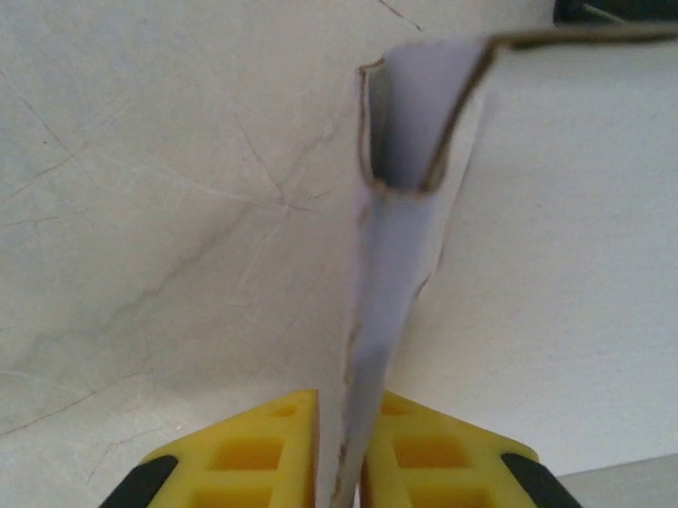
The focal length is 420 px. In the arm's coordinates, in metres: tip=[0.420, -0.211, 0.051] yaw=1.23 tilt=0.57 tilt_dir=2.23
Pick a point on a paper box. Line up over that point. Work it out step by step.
Paper box: pixel (408, 138)
Going straight down, the gripper lands at: (302, 378)
Offset right in the picture ≈ 0.028 m
Offset up in the picture ≈ 0.068 m
Picture right, in the arm's axes = (cos(yaw), sin(yaw)) = (cos(1.23), sin(1.23)) = (0.334, 0.942)
Picture up, in the arm's axes = (-sin(yaw), cos(yaw)) = (-0.942, 0.334)
Move = offset right × picture right + offset up × picture up = 0.028 × (0.334, 0.942) + 0.068 × (-0.942, 0.334) = (-0.055, 0.049) m
Target = tip + move = (0.420, -0.211) + (-0.055, 0.049) = (0.365, -0.162) m
Length of the move = √((-0.055)² + 0.049²) = 0.074 m
Lined up before the move (within 0.02 m)? 0.074 ≥ 0.02, so no
